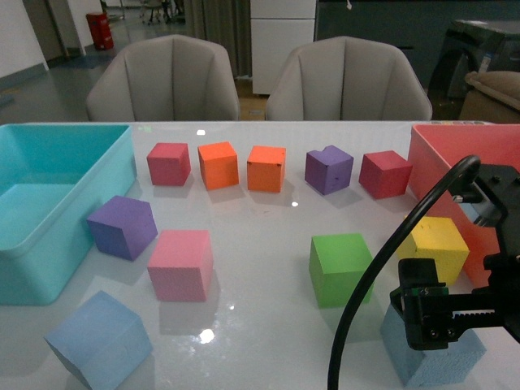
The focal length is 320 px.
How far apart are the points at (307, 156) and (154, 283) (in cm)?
34.3
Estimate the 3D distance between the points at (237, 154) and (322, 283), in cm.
29.5
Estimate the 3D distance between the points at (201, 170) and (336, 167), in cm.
25.0
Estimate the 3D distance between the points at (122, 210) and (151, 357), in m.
0.196
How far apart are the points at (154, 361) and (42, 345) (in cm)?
10.3
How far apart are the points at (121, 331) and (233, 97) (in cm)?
79.4
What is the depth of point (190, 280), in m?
0.361
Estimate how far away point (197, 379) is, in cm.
31.8
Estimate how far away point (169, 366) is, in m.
0.324
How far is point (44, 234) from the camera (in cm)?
35.3
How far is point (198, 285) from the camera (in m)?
0.366
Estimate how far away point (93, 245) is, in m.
0.450
